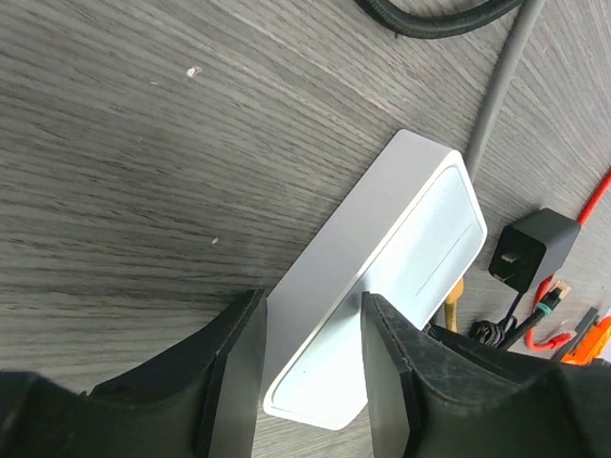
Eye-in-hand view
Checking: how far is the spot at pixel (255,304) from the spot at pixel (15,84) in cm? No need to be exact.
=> 7 cm
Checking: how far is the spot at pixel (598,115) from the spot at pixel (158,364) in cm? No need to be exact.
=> 30 cm
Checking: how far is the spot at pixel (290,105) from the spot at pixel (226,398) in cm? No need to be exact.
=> 8 cm
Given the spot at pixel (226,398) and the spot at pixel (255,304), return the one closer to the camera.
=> The spot at pixel (226,398)
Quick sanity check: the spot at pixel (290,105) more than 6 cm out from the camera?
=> Yes
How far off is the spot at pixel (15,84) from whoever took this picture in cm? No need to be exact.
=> 8 cm
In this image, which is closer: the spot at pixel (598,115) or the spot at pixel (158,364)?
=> The spot at pixel (158,364)
